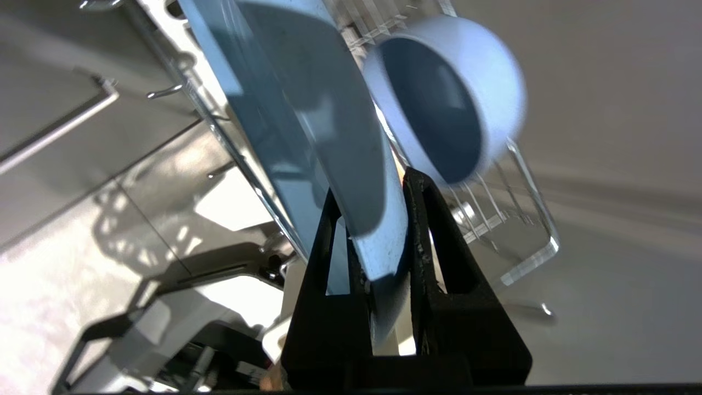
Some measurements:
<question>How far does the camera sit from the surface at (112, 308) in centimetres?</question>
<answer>84.3 cm or so.</answer>
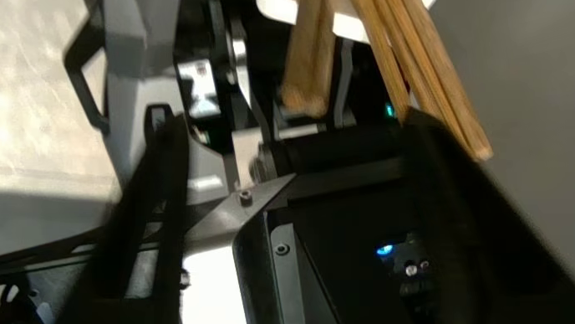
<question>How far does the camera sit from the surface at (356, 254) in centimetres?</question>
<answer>38.0 cm or so.</answer>
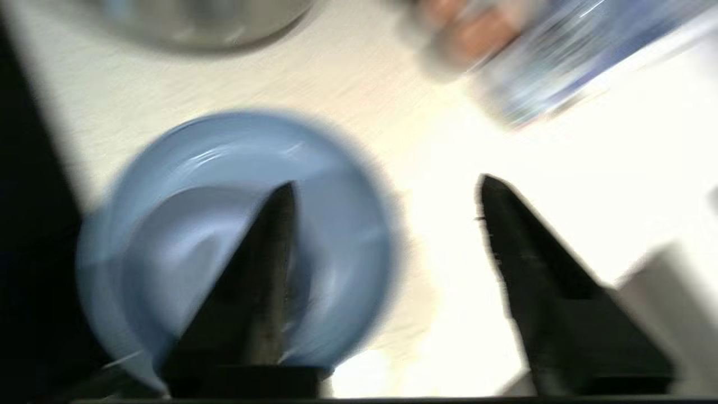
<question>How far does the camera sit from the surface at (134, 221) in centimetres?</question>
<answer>26.6 cm or so.</answer>
